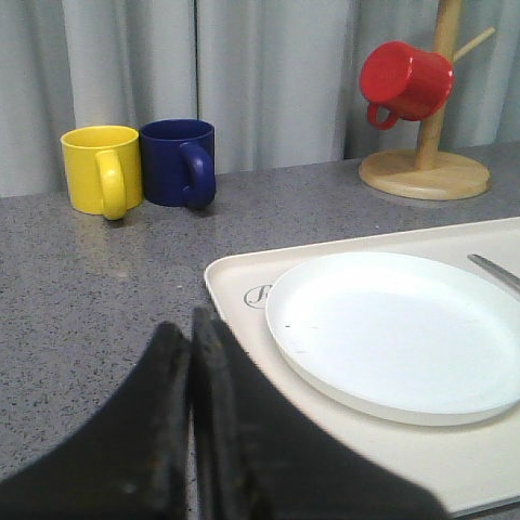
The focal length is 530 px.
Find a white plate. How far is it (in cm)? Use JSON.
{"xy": [406, 338], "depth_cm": 38.7}
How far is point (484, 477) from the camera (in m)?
0.28
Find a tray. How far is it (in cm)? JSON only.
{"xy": [478, 466], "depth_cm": 29.1}
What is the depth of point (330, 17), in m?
0.64
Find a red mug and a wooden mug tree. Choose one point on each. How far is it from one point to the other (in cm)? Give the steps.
Red mug: pixel (406, 80), depth ~ 53.9 cm
Wooden mug tree: pixel (428, 173), depth ~ 64.6 cm
Gap across the image ~ 10.7 cm
Depth gap = 64.6 - 53.9 = 10.7 cm
Distance = sqrt(gap across the image**2 + depth gap**2) = sqrt(10.7**2 + 10.7**2) = 15.1 cm
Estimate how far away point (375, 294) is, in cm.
44.0
